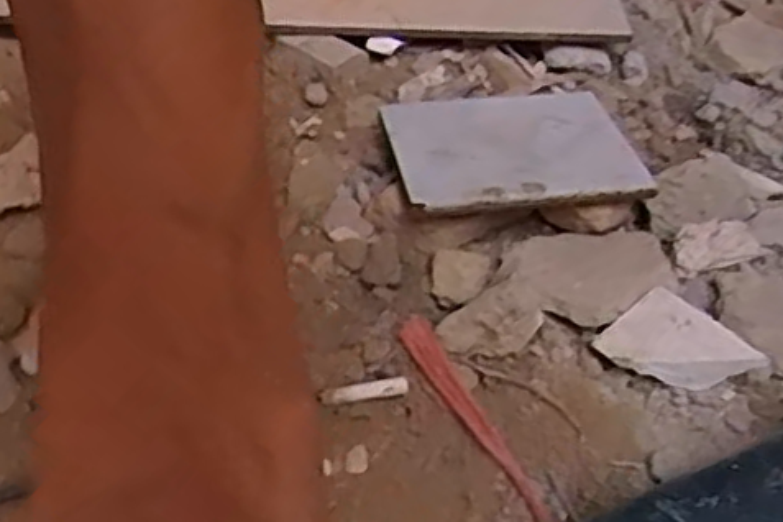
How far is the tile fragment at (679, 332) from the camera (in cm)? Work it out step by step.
Opposite edges: (644, 294), (763, 367)
Actual size ~ 5.8 cm
Size in the image = sqrt((763 - 644)**2 + (367 - 294)**2) = 140 px
Focal length ~ 1010 px
Distance = focal length * actual size / size in the image = 1010 * 5.8 / 140 = 41.8 cm
